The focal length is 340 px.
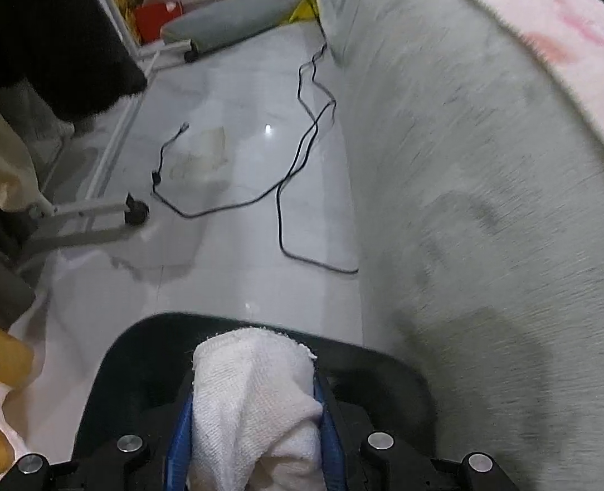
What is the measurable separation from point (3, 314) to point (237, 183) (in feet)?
1.77

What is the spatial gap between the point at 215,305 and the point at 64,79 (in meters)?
0.39

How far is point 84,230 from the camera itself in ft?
1.98

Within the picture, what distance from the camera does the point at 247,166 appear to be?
2.169 feet

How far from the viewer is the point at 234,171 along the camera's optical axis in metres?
0.65

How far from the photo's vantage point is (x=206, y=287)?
20.73 inches

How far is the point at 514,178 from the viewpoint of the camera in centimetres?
11.4

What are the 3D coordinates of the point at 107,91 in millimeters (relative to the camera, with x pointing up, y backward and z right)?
(191, -329, -219)

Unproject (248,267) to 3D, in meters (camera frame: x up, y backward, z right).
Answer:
(-0.035, -0.541, -0.085)

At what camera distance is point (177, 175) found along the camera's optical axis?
66.1 cm

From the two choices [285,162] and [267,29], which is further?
[267,29]

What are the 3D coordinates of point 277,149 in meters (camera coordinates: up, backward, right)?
(0.198, -0.682, -0.047)

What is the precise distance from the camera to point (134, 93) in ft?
1.13

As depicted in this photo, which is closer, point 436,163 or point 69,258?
point 436,163

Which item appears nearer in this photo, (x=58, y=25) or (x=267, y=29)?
(x=58, y=25)

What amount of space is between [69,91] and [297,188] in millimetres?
414

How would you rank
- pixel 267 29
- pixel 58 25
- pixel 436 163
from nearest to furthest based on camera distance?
pixel 436 163 → pixel 58 25 → pixel 267 29

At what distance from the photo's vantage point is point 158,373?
0.725 ft

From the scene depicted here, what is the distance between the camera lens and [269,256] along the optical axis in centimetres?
55.0

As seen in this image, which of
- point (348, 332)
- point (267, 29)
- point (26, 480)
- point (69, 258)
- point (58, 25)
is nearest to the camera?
point (26, 480)

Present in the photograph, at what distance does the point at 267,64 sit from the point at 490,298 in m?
0.95

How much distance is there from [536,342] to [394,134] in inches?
7.36

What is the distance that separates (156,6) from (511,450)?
1480 millimetres
